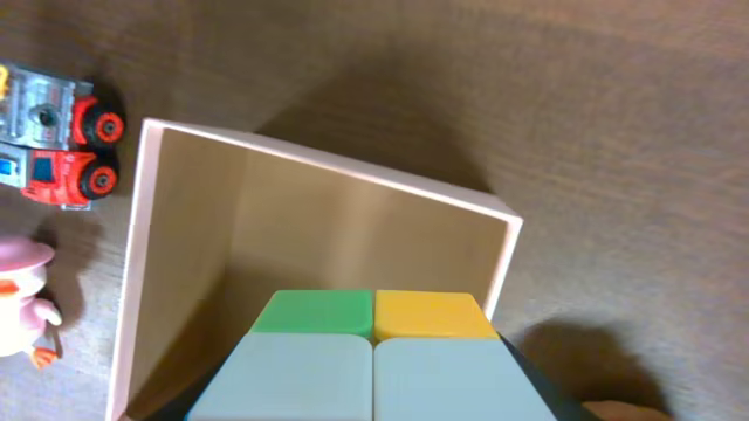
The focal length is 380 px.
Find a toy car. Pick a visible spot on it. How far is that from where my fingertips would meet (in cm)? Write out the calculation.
Where the fingertips would meet: pixel (370, 348), depth: about 9.5 cm
Toy car: pixel (61, 126), depth: about 26.5 cm
Ahead = object depth - fingertip depth = 26.5 - 9.5 = 17.0 cm
Right of the fingertips: about -21.8 cm
Down from the fingertips: about -9.3 cm
Total distance = sqrt(ahead^2 + right^2 + down^2) = sqrt(17.0^2 + (-21.8)^2 + (-9.3)^2) = 29.2 cm
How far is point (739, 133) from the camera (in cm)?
22.3
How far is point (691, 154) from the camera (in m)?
0.230
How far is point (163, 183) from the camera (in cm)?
20.4
